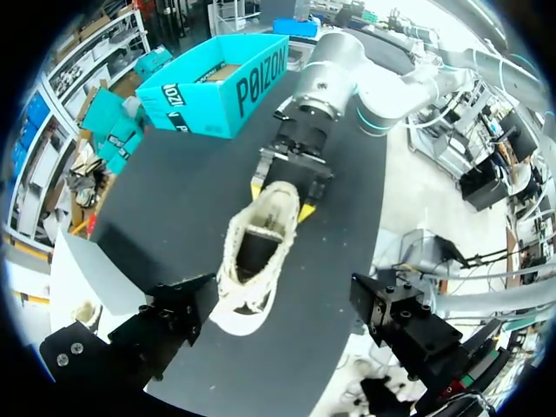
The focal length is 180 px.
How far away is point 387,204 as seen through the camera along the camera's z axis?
1193 millimetres

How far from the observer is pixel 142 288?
27.0cm

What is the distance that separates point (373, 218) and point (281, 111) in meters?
0.278

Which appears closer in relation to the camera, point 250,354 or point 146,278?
point 250,354

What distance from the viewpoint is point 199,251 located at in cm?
30.9

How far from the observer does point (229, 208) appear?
34.0 centimetres

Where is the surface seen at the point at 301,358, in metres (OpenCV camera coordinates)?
(0.033, 0.261, 0.256)

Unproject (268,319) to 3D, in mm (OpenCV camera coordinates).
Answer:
(-25, 181, 279)

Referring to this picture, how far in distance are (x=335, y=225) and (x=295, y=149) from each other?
6.29 inches

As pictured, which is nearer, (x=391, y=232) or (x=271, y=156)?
(x=271, y=156)

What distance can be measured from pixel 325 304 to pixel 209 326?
0.212 metres

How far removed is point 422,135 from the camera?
141.4 centimetres

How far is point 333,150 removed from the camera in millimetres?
402

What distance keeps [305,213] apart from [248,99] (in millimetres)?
306

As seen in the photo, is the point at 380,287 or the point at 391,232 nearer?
the point at 380,287

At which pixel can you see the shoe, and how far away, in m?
[253,261], 0.249 m

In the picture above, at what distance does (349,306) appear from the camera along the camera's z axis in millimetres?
293

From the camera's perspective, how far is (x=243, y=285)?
0.221 metres
